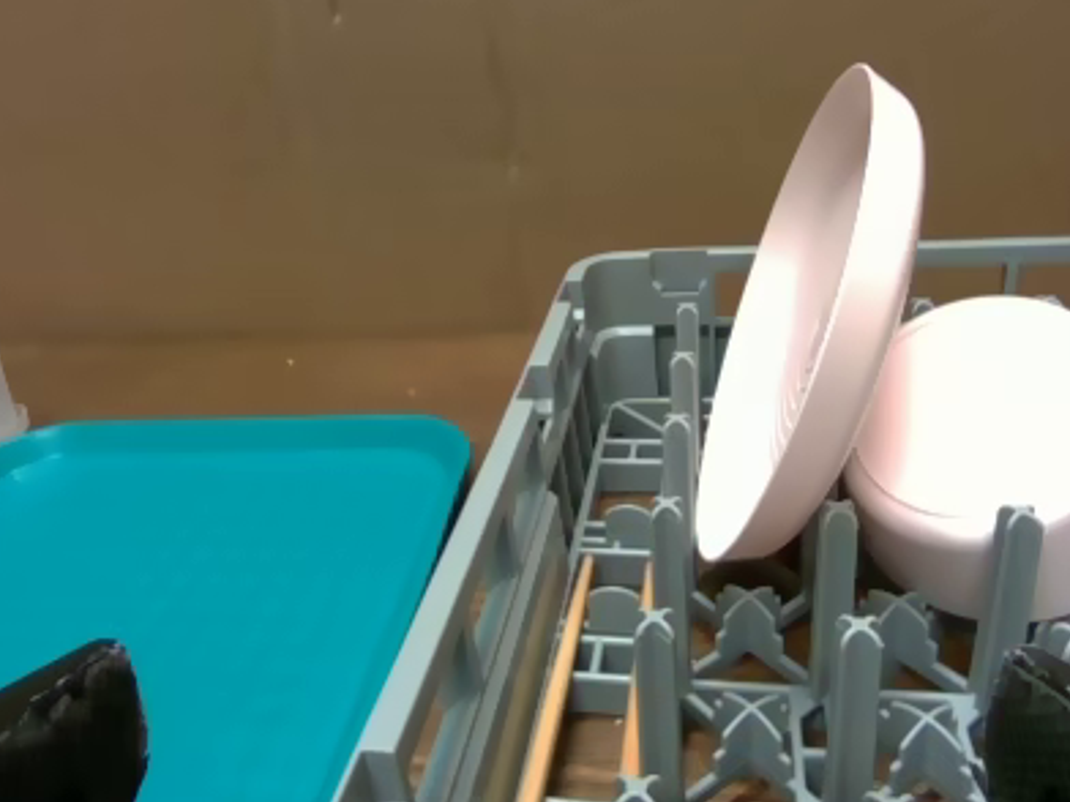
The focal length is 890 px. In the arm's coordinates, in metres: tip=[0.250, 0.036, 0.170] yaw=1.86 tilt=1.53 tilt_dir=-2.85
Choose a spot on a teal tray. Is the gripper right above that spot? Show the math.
Teal tray: at (225, 544)
Spot straight below the gripper: below the picture
Error right in the picture ≈ -0.186 m
Error up in the picture ≈ 0.282 m
Picture right, in the arm's axes = (cos(yaw), sin(yaw)) = (cos(1.86), sin(1.86)) = (-0.285, 0.958)
Picture up, in the arm's axes = (-sin(yaw), cos(yaw)) = (-0.958, -0.285)
Move = error right × picture right + error up × picture up = -0.186 × (-0.285, 0.958) + 0.282 × (-0.958, -0.285) = (-0.217, -0.259) m
New position = tip + move = (0.250, 0.036) + (-0.217, -0.259) = (0.033, -0.223) m
Length of the move = √((-0.217)² + (-0.259)²) = 0.338 m
Lined up (within 0.02 m)? 0.338 ≥ 0.02, so no
